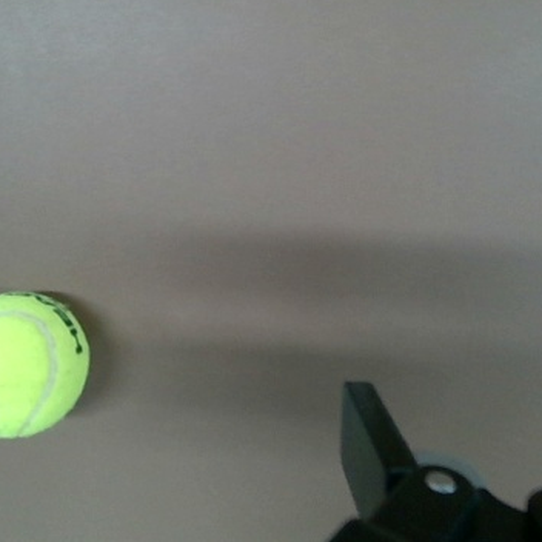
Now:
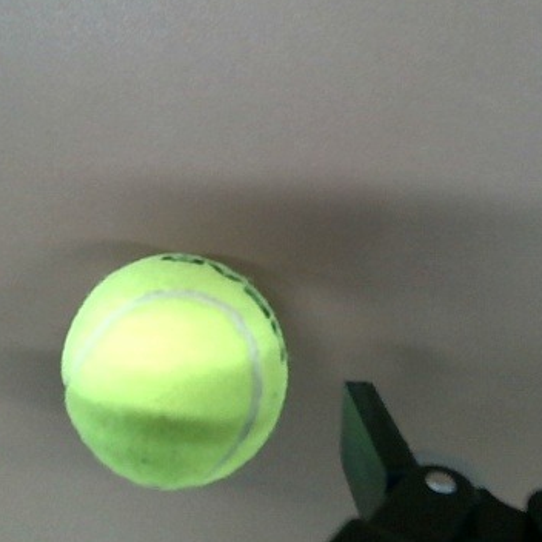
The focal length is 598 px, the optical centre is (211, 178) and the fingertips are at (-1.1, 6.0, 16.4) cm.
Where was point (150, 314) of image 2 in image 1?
out of view
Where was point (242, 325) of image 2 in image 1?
[45, 330]
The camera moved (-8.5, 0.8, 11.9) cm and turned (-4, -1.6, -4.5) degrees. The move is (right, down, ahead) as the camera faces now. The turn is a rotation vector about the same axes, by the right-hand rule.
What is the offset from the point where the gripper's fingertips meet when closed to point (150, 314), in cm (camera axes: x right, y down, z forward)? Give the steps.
Match in image 1: out of view, so can't triangulate
Depth ≈ 16.7 cm
Right of the camera = (x − centre x) × depth ÷ focal length = (150 − 211) × 16.7 ÷ 598 = -1.7 cm
Down from the camera = (y − centre y) × depth ÷ focal length = (314 − 178) × 16.7 ÷ 598 = 3.8 cm
From the fingertips = (right, down, depth) − fingertips = (-1.7, 3.8, 16.7) − (-1.1, 6.0, 16.4) = (-0.6, -2.2, 0.3) cm
Between the fingers? no
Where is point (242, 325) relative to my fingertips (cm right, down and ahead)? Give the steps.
Match in image 1: (45, 330)
Lens distortion: small
Without the rotation = (45, 330) rotated by (4, 1.6, 4.5) degrees = (56, 273)
Shift in x = 56 − 242 = -186 px
Pixels from centre = 56 − 211 = -155 px
Depth = (focal length × move right − pixels from centre × move ahead) ÷ shift = (598 × (-8.5) − (-155) × 11.9) ÷ (-186) = (-5083 − (-1844.5)) ÷ (-186) = -3238.5 ÷ (-186) = 17.4 cm
Right of the camera = (x − centre x) × depth ÷ focal length = (242 − 211) × 17.4 ÷ 598 = 0.9 cm
Down from the camera = (y − centre y) × depth ÷ focal length = (325 − 178) × 17.4 ÷ 598 = 4.3 cm
From the fingertips = (right, down, depth) − fingertips = (0.9, 4.3, 17.4) − (-1.1, 6.0, 16.4) = (2.0, -1.7, 1.0) cm
Between the fingers? maybe
